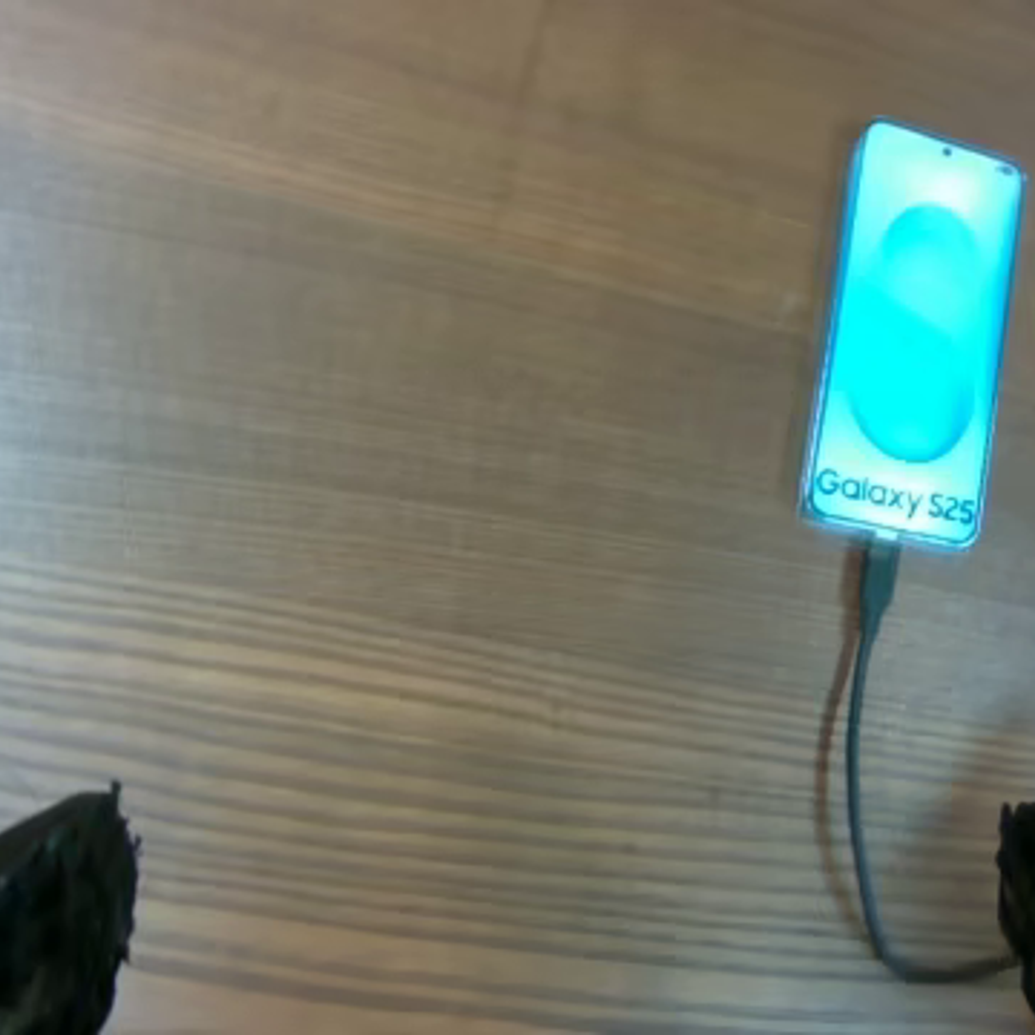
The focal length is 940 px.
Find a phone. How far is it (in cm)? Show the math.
Position in the image: (901, 435)
Edge pixels: (887, 534), (944, 139)
Size in the image = √((944 - 887)² + (534 - 139)²) = 399 px
Real size ≈ 14.7 cm
Depth = focal length · real size / size in the image = 940 · 14.7 / 399 = 34.6 cm
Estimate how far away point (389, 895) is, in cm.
28.6
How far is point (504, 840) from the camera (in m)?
0.296
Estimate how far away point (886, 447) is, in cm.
32.9
